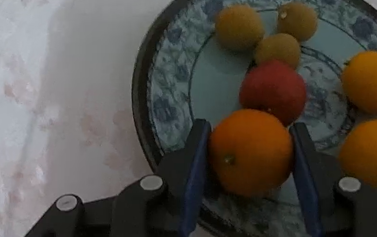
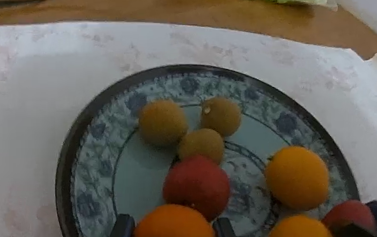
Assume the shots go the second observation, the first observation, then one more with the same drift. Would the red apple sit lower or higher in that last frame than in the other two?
higher
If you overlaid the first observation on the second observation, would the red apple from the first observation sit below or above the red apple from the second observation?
above
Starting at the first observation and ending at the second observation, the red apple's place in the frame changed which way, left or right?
left
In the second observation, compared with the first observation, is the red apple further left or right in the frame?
left
